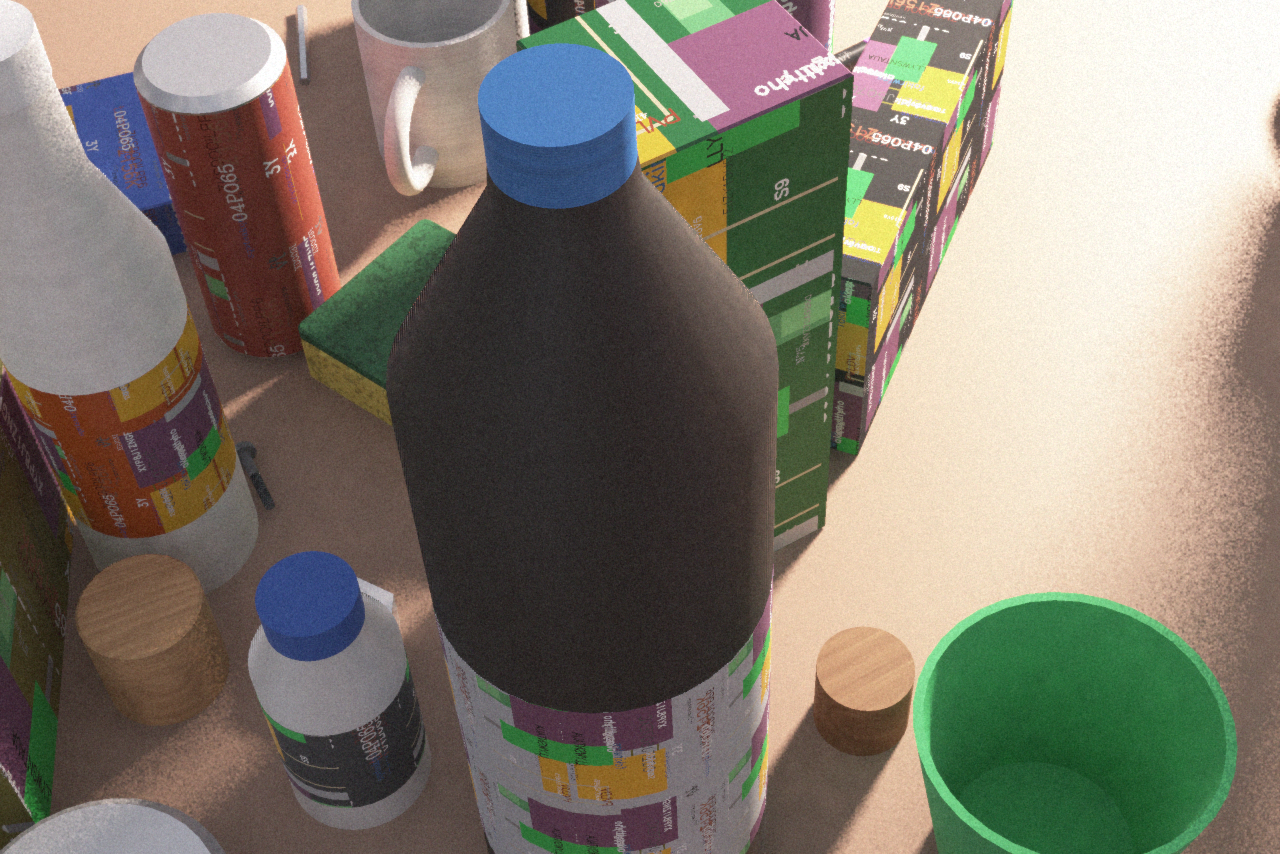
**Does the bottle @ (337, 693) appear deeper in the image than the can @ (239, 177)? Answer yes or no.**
No.

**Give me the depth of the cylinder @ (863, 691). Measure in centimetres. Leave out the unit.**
59.4

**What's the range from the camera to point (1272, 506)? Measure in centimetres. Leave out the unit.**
67.0

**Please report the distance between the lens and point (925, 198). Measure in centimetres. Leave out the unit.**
67.1

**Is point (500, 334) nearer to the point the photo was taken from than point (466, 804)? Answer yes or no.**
Yes.

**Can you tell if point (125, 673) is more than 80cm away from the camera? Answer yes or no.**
No.

